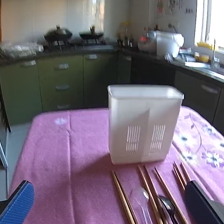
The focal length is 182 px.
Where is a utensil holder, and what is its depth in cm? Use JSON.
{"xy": [144, 127], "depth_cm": 35.1}
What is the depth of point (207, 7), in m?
1.32
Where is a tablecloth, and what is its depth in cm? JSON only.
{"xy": [63, 175], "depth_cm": 36.4}
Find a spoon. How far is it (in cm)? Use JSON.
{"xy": [147, 222], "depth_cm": 27.2}
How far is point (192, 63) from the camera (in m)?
1.25
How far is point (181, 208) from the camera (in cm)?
29.4
